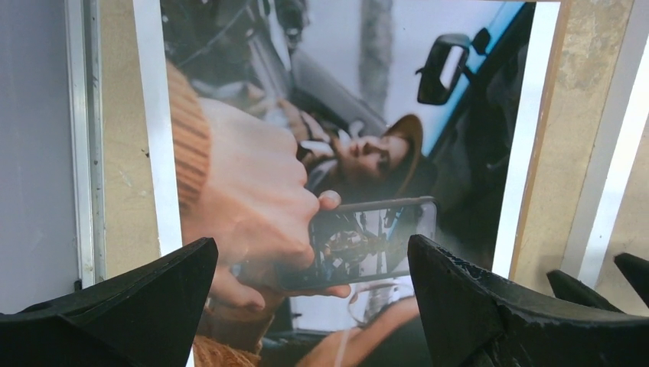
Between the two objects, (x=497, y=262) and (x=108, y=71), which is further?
(x=497, y=262)

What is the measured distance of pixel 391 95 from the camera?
24.9 cm

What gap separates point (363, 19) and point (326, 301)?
0.228 metres

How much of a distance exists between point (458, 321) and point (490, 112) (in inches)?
8.40

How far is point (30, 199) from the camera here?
24.1cm

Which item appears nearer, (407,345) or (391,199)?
(391,199)

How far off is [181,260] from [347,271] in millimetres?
190

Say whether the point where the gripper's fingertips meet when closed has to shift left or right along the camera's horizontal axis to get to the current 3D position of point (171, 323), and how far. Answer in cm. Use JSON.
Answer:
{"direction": "left", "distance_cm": 4.2}

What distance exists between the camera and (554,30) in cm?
24.8

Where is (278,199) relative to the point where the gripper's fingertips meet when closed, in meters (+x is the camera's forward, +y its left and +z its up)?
(0.112, 0.033, 0.014)

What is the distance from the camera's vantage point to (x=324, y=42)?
9.25 inches

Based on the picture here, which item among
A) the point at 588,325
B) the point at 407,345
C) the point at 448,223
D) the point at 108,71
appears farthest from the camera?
the point at 407,345

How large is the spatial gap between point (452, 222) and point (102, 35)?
0.299m

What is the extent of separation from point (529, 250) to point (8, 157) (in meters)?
0.421

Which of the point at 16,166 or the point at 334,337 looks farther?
the point at 334,337

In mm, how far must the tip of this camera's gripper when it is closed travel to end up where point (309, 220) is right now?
119

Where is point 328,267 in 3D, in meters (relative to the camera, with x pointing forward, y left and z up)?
(0.279, 0.001, -0.068)

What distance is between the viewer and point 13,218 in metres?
0.236

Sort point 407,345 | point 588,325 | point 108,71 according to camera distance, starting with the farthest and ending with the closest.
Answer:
point 407,345, point 108,71, point 588,325

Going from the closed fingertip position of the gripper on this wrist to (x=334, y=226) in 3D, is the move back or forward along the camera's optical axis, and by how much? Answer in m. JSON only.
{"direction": "forward", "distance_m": 0.122}

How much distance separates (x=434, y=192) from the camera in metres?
0.272

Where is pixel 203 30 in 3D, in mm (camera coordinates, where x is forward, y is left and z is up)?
(225, 87, 107)

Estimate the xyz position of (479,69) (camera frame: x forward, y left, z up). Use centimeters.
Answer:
(25.0, -11.5, 9.0)

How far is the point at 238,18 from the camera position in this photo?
0.740 ft

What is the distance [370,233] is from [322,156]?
0.077 metres

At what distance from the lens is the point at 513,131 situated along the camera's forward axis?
0.266 meters

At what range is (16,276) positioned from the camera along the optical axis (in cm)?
24.1
